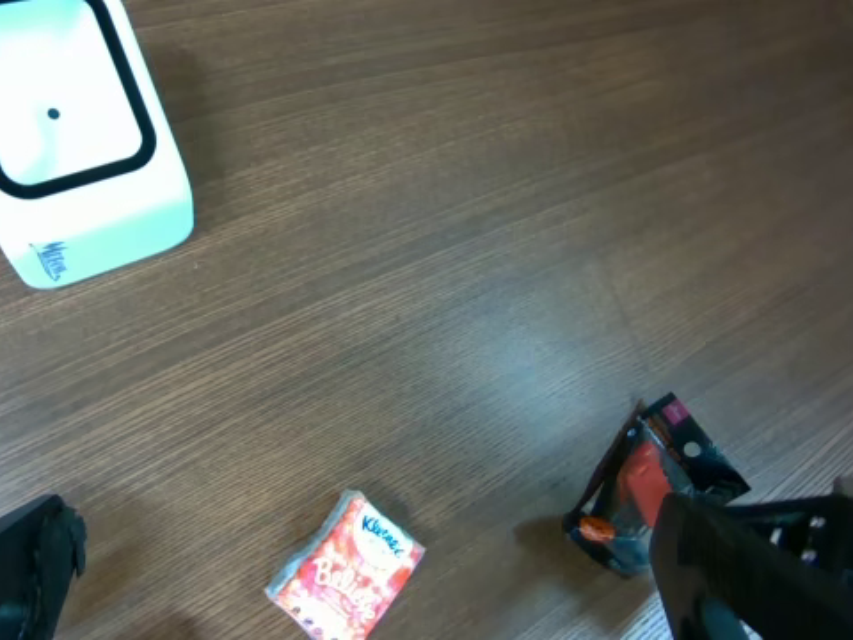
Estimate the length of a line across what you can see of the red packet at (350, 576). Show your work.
Physical size ≈ 5.4 cm
Edge pixels: (309, 543), (388, 607)
Size in pixels = √((388 - 309)² + (607 - 543)²) = 102 px
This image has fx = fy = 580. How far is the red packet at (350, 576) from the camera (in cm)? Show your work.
Depth = focal length × physical size / size in pixels = 580 × 5.4 / 102 = 30.7 cm
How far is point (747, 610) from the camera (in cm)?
7.3
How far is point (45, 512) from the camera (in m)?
0.09
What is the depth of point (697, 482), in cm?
38.9
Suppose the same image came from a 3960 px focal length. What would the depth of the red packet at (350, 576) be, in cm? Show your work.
Depth = focal length × physical size / size in pixels = 3960 × 5.4 / 102 = 209.6 cm
